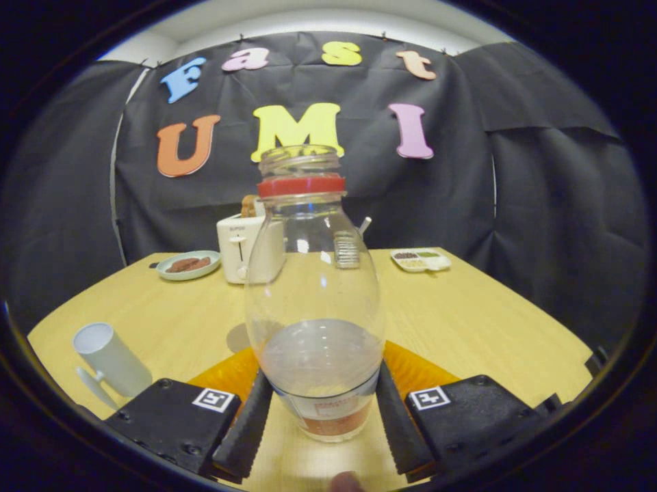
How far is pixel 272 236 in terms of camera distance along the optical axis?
0.09 metres

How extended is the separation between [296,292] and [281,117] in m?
0.92

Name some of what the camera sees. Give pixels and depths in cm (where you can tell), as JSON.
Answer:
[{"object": "white cup", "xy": [110, 359]}, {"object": "toaster", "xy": [239, 249], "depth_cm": 46.7}, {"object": "clear bottle", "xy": [315, 300]}, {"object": "wooden table", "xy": [479, 321], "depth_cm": 31.5}, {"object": "orange coaster", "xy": [419, 372], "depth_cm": 9.0}]

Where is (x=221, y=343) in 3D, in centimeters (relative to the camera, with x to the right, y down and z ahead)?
(-17.0, 17.7, 29.6)

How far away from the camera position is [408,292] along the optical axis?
1.451 ft

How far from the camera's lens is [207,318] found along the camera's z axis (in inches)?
14.30

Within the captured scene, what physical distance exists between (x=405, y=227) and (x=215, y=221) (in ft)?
2.42

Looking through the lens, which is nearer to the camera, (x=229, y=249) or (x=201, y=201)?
(x=229, y=249)

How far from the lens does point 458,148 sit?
76.4cm

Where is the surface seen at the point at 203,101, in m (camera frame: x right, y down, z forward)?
(-0.578, -0.798, 0.714)

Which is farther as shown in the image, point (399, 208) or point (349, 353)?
point (399, 208)

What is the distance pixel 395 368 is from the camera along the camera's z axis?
98 millimetres

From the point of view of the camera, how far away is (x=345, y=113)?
0.74m

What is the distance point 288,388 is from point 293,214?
0.09m

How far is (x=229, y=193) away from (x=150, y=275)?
45.3 cm

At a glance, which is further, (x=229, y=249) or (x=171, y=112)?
(x=171, y=112)

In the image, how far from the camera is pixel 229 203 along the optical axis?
78.6 cm

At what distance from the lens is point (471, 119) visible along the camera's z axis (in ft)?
2.41
